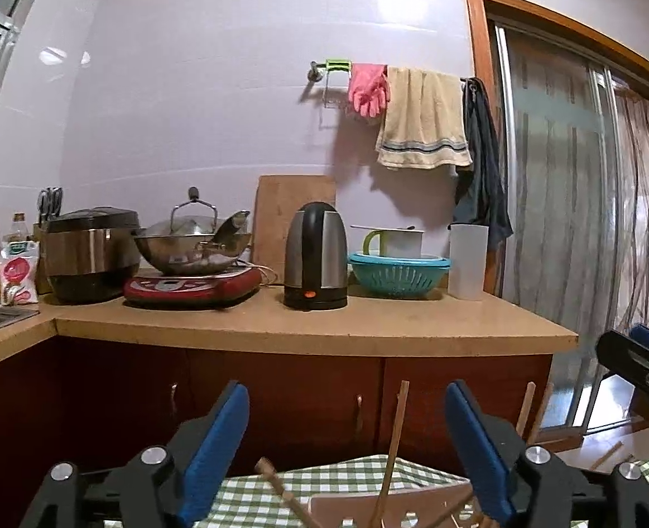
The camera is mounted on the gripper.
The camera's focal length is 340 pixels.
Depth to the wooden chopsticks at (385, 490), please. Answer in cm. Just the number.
23.7
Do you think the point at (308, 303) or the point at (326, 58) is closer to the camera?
point at (308, 303)
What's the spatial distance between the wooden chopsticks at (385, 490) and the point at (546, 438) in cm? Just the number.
165.7
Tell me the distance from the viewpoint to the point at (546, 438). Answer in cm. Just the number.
130.7
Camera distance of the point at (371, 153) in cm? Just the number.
111.2
